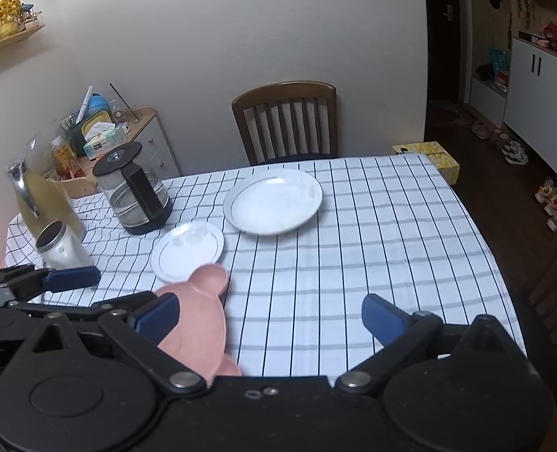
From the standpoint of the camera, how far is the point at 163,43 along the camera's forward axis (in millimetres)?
1006

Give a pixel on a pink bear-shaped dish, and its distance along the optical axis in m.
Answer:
(200, 314), 0.439 m

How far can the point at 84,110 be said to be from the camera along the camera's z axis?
1.023m

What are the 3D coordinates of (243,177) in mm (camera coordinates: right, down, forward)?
(-85, -121, 705)

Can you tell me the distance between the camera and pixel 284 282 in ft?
1.527

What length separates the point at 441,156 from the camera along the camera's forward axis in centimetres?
119.8

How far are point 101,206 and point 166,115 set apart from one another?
69.6 cm

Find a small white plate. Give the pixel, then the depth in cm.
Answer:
[186, 250], 55.5 cm

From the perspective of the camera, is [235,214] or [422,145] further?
[422,145]

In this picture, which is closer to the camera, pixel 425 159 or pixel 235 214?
pixel 235 214

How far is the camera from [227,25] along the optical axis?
97.1 centimetres

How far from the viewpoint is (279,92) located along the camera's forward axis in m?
1.145

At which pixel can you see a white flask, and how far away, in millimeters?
(62, 250), 454 millimeters

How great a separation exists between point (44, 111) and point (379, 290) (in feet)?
4.496

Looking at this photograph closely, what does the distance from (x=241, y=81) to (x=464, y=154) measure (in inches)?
68.79

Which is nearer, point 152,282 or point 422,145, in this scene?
point 152,282

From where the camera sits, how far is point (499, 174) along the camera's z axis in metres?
1.639

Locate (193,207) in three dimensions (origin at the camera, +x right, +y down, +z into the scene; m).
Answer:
(-0.195, -0.044, 0.652)

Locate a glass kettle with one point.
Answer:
(134,193)

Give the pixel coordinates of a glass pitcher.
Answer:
(41, 201)

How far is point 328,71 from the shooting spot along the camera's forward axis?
110.2cm

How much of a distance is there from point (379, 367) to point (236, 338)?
1.244 feet

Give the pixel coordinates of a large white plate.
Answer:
(274,201)
